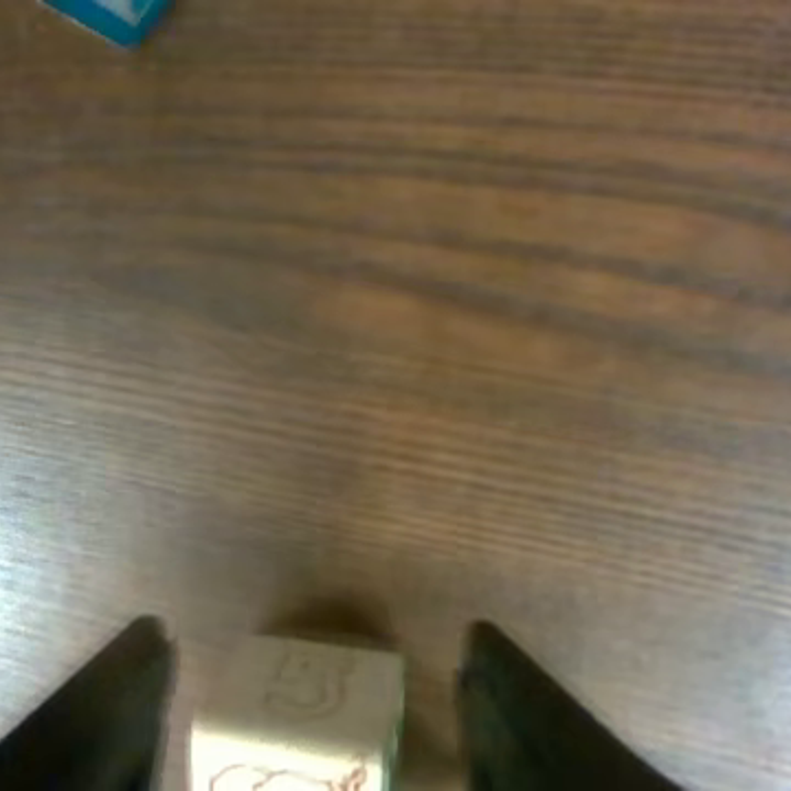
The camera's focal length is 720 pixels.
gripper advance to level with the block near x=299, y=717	0.7cm
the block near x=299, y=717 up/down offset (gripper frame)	down: 2.0cm
